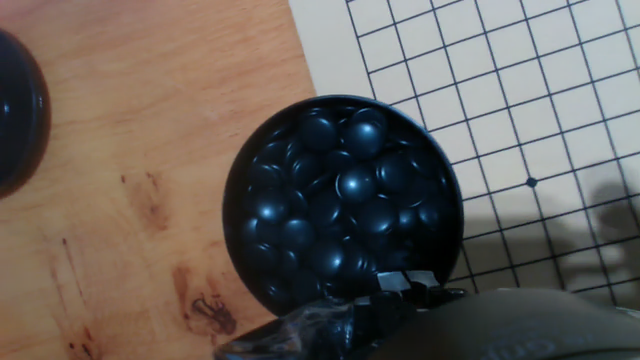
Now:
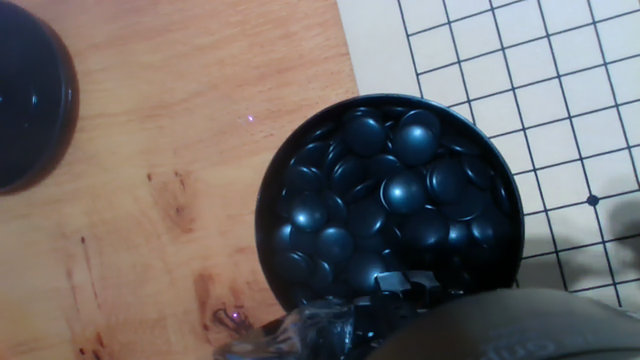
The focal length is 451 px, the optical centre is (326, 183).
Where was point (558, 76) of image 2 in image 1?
[496, 70]
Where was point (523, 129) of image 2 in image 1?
[466, 120]
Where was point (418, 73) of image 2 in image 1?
[369, 72]
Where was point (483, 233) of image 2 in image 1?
[430, 217]
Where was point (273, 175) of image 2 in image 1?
[237, 174]
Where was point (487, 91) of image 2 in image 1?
[432, 86]
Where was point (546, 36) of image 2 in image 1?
[484, 33]
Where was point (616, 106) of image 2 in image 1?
[549, 95]
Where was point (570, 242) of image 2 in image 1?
[513, 221]
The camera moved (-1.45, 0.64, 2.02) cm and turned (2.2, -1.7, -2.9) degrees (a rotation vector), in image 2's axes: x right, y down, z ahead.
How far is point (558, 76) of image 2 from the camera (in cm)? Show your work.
In image 1: (496, 70)
Lens distortion: small
Without the rotation = (496, 70) rotated by (-2.2, 1.7, 2.9) degrees = (515, 96)
Disparity in x = 515 - 558 = -43 px
Pixels from centre = 515 - 326 = 189 px
Depth = (focal length * move right - pixels from centre * move ahead) / disparity = (451 * (-1.45) - 189 * 2.02) / (-43) = (-653.95 - 381.78) / (-43) = -1035.73 / (-43) = 24.1 cm
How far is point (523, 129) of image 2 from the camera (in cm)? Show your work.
In image 1: (466, 120)
Lens distortion: small
Without the rotation = (466, 120) rotated by (-2.2, 1.7, 2.9) degrees = (483, 145)
Disparity in x = 483 - 523 = -40 px
Pixels from centre = 483 - 326 = 157 px
Depth = (focal length * move right - pixels from centre * move ahead) / disparity = (451 * (-1.45) - 157 * 2.02) / (-40) = (-653.95 - 317.14) / (-40) = -971.09 / (-40) = 24.3 cm
